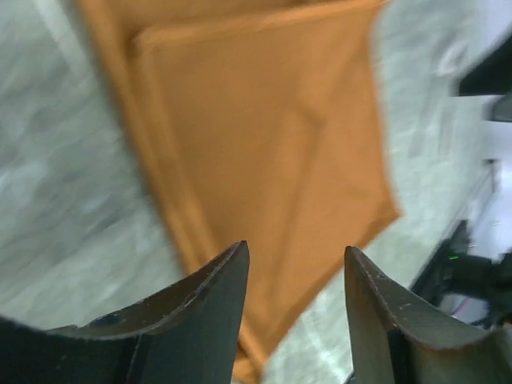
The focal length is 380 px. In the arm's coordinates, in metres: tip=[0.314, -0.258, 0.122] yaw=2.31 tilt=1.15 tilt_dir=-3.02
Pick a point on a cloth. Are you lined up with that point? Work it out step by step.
Cloth: at (238, 71)
Spot straight below the gripper: (157, 232)
Offset right in the picture ≈ 0.051 m
Offset up in the picture ≈ 0.099 m
Picture right, in the arm's axes = (cos(yaw), sin(yaw)) = (cos(2.31), sin(2.31)) = (-0.674, 0.739)
Picture up, in the arm's axes = (-sin(yaw), cos(yaw)) = (-0.739, -0.674)
Move = offset right · picture right + offset up · picture up = 0.051 · (-0.674, 0.739) + 0.099 · (-0.739, -0.674) = (-0.108, -0.029) m
Goal = tip + move = (0.314, -0.258) + (-0.108, -0.029) = (0.206, -0.287) m
Distance to move = √((-0.108)² + (-0.029)²) = 0.112 m
Lined up (within 0.02 m)? 0.112 ≥ 0.02, so no
